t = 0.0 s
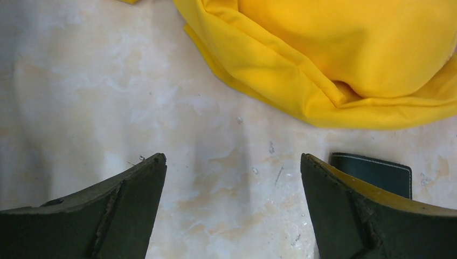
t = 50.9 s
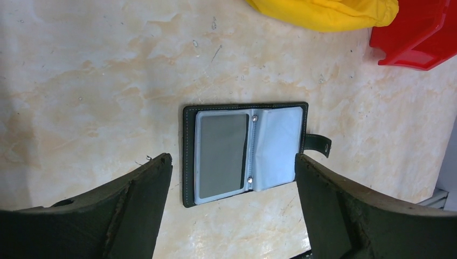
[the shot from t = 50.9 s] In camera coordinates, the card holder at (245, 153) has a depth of 25.0 centimeters.
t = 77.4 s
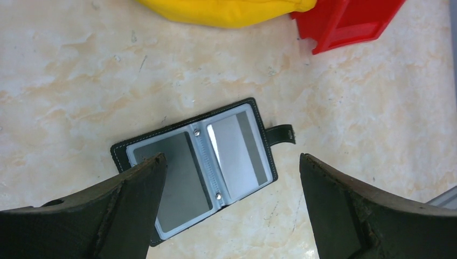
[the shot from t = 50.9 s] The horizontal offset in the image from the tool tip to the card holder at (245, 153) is 1.4 centimeters right.
